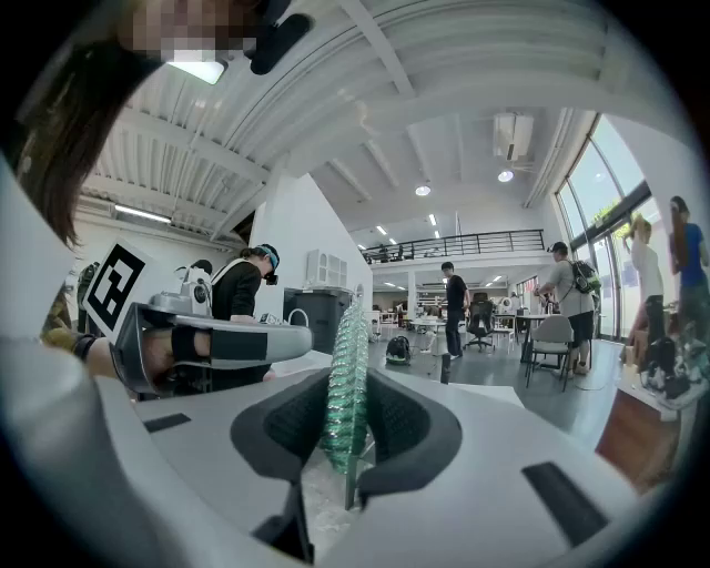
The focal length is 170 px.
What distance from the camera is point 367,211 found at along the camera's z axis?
731.0 cm

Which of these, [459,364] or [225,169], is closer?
[225,169]

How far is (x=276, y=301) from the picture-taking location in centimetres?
155.5

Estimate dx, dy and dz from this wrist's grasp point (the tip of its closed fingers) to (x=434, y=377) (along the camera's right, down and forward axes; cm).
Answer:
(103.8, 108.3, 168.6)

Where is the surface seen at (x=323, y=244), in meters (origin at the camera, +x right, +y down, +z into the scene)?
(-0.575, -0.864, 3.404)

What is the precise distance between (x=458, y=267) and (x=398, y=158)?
444.6cm

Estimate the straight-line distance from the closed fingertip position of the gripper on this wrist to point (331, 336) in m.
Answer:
1.530

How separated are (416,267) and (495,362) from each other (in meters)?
4.643

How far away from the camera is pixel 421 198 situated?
6287mm

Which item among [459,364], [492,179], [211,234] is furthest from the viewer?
[492,179]

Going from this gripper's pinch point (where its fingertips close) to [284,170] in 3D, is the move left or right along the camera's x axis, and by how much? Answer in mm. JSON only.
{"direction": "left", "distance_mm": 731}

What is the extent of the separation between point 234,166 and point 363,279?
3849 millimetres

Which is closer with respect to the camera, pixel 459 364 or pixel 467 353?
pixel 459 364

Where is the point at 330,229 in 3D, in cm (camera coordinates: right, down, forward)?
(-47.1, -128.2, 363.4)

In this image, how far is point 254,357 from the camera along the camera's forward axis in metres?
0.103

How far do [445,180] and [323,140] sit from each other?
6.250 meters

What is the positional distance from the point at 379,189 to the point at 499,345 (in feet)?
22.215

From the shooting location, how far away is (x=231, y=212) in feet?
7.855

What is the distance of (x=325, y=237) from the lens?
137.07 inches

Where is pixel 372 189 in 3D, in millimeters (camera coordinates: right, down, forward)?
(888, -4053, 6388)

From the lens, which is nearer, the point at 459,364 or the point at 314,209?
the point at 459,364

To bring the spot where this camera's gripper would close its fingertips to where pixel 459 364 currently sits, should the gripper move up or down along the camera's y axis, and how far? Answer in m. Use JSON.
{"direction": "down", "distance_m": 1.155}

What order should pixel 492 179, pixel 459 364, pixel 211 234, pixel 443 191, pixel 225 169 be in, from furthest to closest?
pixel 443 191, pixel 492 179, pixel 211 234, pixel 459 364, pixel 225 169

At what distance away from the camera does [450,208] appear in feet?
18.901

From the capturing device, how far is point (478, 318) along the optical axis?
2806 mm

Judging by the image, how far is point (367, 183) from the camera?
611.5cm

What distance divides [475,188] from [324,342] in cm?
766.7
